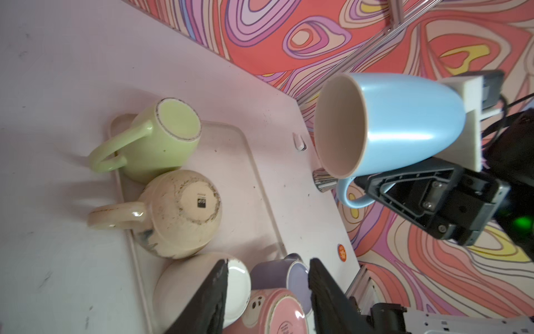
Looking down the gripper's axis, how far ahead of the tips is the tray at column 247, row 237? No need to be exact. Around 20 cm to go.
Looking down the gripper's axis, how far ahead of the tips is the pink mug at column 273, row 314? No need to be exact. Around 5 cm to go.
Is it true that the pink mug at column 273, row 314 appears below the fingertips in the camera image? Yes.
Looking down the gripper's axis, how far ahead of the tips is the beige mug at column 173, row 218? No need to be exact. Around 9 cm to go.
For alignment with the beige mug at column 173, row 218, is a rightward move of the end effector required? No
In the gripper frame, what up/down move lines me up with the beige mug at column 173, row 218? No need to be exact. Move the gripper 5 cm down.
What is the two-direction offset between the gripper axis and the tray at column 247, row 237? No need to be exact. You'd move 4 cm left and 20 cm down.
